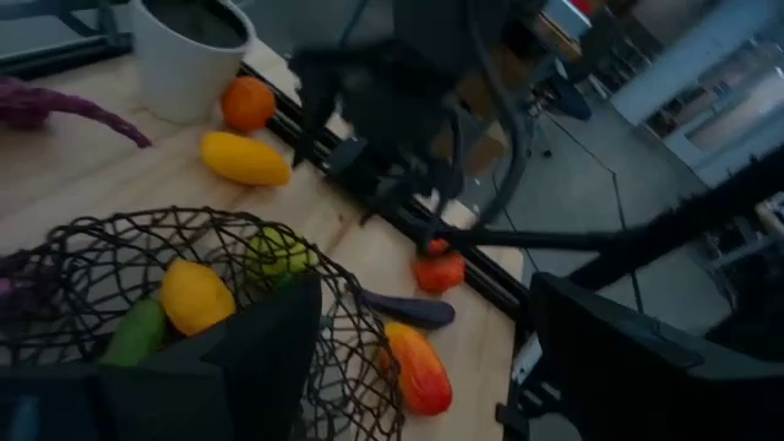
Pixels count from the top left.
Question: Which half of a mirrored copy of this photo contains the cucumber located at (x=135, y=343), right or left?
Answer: right

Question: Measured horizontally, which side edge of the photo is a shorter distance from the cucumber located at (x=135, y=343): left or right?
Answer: left

